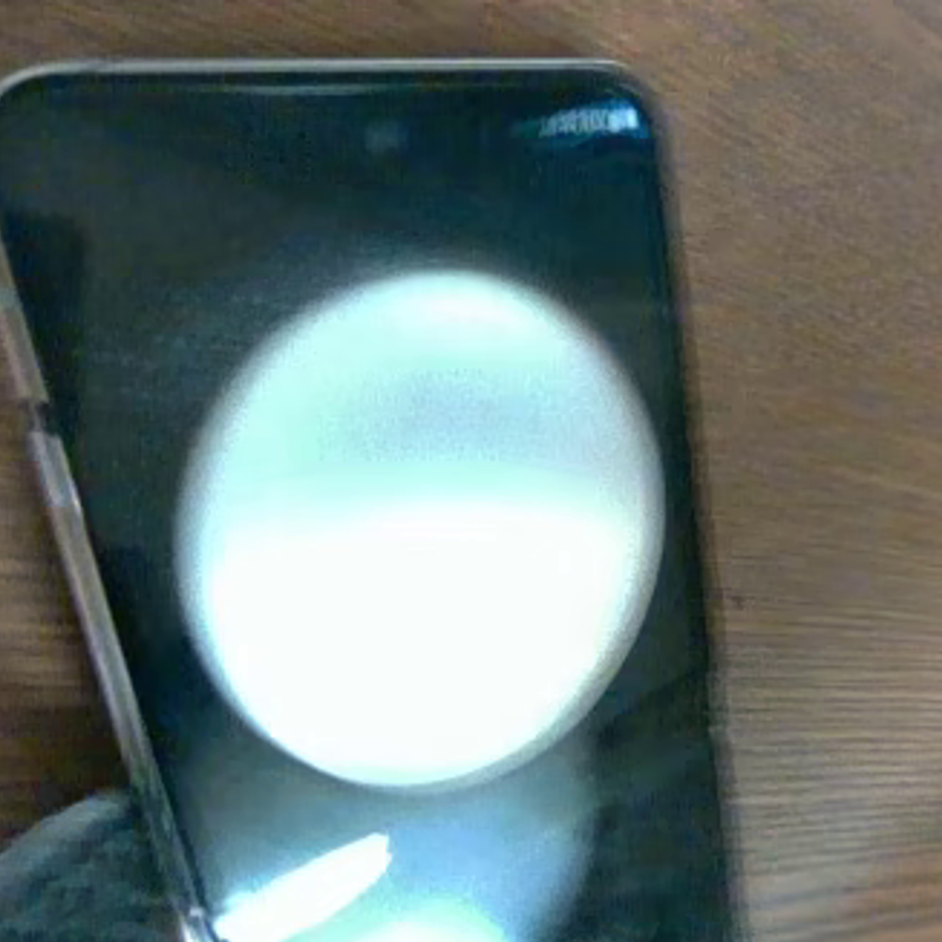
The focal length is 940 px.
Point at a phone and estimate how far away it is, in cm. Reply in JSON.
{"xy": [326, 254], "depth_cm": 9.2}
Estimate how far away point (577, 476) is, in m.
0.110
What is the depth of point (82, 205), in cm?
8.2
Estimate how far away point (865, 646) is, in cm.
15.8
